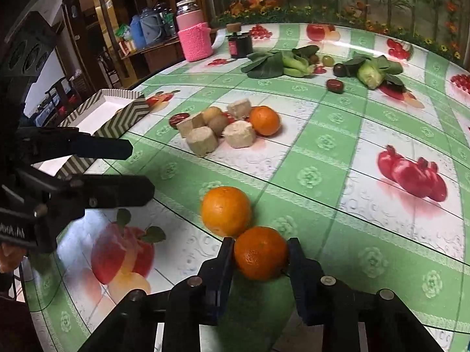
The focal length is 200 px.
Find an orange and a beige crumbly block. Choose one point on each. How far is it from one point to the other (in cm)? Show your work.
Orange: at (260, 249), depth ≈ 10.2 cm
Beige crumbly block: at (195, 121), depth ≈ 20.3 cm
Gap in the image plane ≈ 12.9 cm
Depth gap = 20.3 − 10.2 = 10.1 cm
Total distance = √(gap in the image plane² + depth gap²) = √(12.9² + 10.1²) = 16.4 cm
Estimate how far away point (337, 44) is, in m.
0.364
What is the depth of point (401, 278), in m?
0.104
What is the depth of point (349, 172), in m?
0.162
